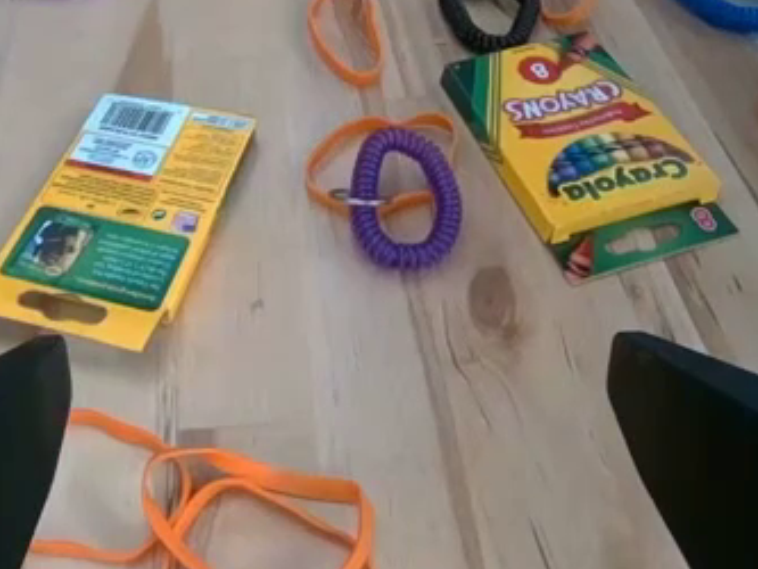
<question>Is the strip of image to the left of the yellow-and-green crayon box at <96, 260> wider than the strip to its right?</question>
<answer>no</answer>
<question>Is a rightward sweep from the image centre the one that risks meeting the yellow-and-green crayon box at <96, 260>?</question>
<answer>no</answer>
